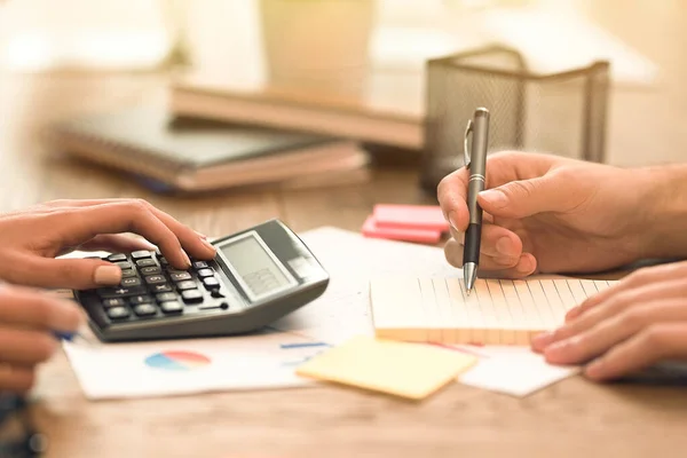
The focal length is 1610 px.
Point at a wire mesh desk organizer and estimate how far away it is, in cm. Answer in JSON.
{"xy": [512, 108], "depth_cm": 130.6}
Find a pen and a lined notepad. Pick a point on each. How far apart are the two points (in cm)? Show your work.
Pen: pixel (474, 190), depth: about 106.2 cm
Lined notepad: pixel (473, 309), depth: about 98.7 cm
Difference across the image: about 7.5 cm
Depth difference = 106.2 - 98.7 = 7.5 cm
Straight-line distance = sqrt(difference across the image^2 + depth difference^2) = sqrt(7.5^2 + 7.5^2) = 10.6 cm
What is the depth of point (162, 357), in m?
0.93
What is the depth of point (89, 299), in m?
0.97
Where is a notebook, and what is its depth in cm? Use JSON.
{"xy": [202, 150], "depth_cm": 137.0}
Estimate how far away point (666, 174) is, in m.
1.11
